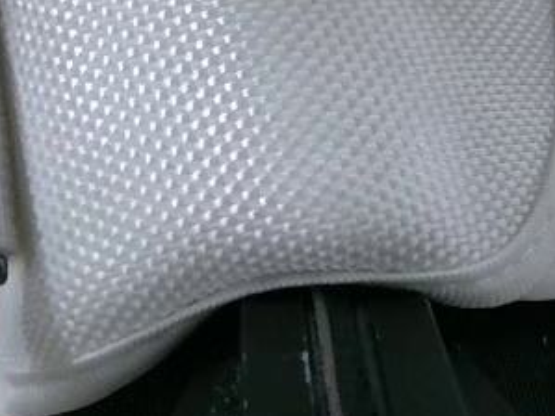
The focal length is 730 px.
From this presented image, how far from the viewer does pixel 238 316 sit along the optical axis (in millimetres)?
70

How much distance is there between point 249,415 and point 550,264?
46 millimetres

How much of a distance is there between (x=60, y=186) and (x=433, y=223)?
1.56 inches

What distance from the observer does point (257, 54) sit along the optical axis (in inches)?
2.95

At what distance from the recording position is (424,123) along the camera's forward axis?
0.080m

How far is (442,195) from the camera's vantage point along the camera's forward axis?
7.7 centimetres

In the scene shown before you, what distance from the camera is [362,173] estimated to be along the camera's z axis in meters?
0.074

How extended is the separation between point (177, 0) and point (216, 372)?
1.52 inches

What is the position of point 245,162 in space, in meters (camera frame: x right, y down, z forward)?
(-0.003, -0.005, 0.072)

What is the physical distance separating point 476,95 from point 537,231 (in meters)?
0.017

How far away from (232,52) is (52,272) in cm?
3.0

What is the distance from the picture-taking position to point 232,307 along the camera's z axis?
7.2 cm

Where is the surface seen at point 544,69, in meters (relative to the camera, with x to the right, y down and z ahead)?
(0.034, -0.017, 0.092)

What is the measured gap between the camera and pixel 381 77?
0.258 feet

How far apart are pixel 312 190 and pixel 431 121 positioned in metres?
0.018

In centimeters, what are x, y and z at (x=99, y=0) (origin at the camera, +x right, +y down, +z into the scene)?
(-1.9, -2.2, 7.8)

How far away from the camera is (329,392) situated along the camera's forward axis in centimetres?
6.3

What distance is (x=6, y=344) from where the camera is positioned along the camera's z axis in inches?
3.25
